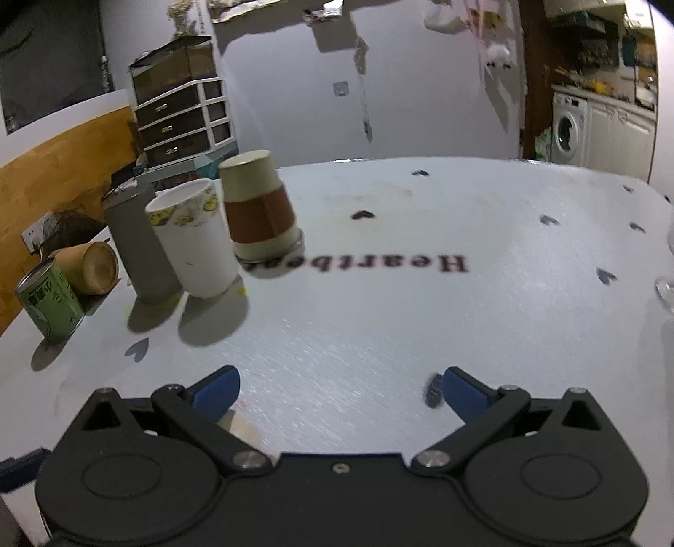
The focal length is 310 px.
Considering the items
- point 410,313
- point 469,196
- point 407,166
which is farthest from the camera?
point 407,166

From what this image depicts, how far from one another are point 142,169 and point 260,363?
129.4 centimetres

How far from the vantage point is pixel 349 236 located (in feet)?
1.117

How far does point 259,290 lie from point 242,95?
1140 mm

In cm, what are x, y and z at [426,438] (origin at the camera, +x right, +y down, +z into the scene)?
(4.6, 8.1, 15.6)

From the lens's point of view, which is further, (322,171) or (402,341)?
(322,171)

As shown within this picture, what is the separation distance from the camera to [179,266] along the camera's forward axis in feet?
0.825

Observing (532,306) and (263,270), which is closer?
(532,306)

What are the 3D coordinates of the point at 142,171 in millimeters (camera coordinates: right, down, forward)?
(-856, -513, 1061)

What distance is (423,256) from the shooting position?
0.290 meters

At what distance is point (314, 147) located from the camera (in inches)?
45.07

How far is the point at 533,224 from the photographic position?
314 millimetres

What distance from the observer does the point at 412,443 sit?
15.5 centimetres

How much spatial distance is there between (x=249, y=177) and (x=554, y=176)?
0.489 meters

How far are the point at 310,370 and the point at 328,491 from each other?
0.526 feet

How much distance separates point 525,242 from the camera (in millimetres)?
288

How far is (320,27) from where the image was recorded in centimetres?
82.4

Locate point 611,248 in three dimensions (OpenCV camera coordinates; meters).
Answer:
(0.304, -0.049, 0.258)

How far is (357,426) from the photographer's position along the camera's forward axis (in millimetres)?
169

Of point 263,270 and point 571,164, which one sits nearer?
point 263,270

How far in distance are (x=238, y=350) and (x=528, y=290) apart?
0.792 feet

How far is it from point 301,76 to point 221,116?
13.89 inches

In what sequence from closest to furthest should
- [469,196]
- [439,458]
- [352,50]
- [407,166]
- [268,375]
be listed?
[439,458]
[268,375]
[469,196]
[407,166]
[352,50]
